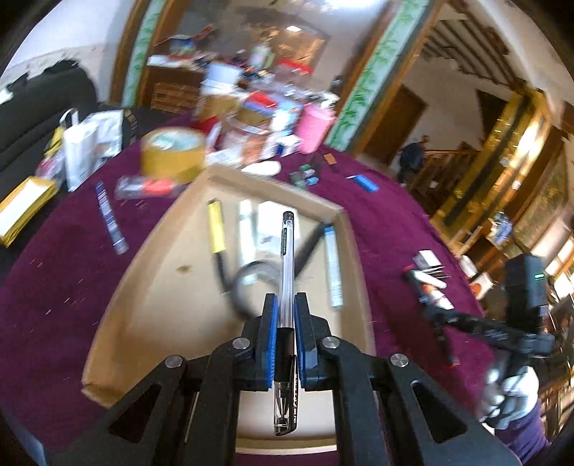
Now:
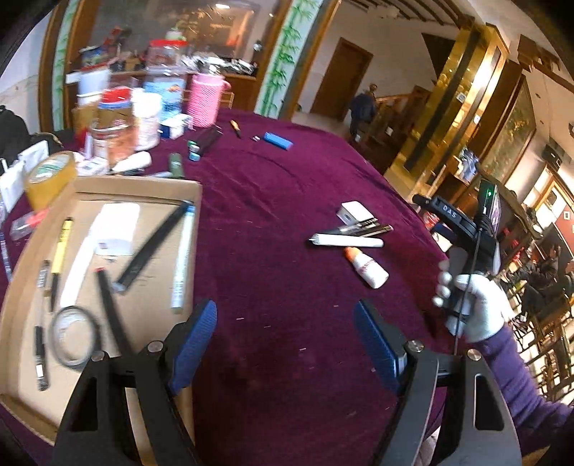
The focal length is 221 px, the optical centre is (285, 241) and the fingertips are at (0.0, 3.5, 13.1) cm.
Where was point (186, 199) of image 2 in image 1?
[325, 219]
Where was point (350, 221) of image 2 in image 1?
[424, 265]
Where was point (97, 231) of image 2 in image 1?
[262, 225]
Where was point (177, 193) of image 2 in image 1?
[320, 212]
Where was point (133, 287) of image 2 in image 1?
[297, 283]
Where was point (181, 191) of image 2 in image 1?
[324, 212]
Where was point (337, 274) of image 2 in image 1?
[421, 302]
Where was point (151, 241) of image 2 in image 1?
[309, 247]
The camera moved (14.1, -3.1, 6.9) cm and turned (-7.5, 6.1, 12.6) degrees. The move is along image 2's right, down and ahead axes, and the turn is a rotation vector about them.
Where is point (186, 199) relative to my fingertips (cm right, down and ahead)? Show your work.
In image 1: (325, 219)
Lens distortion: too large to triangulate
Estimated depth: about 26.3 cm
Right of the camera: about -13.0 cm
Down from the camera: about -5.4 cm
From the fingertips = (right, down, depth) - fingertips = (-13.0, -5.4, 26.3) - (0.0, 3.5, 13.1) = (-13.0, -8.9, 13.2) cm
Between the fingers? no
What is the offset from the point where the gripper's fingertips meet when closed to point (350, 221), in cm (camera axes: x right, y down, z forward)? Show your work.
In image 1: (424, 265)
Lens distortion: too large to triangulate
Estimated depth: about 36.2 cm
Right of the camera: about 11.0 cm
Down from the camera: about -3.3 cm
From the fingertips = (right, down, depth) - fingertips = (11.0, -3.3, 36.2) - (0.0, 3.5, 13.1) = (11.0, -6.8, 23.1) cm
Between the fingers? no
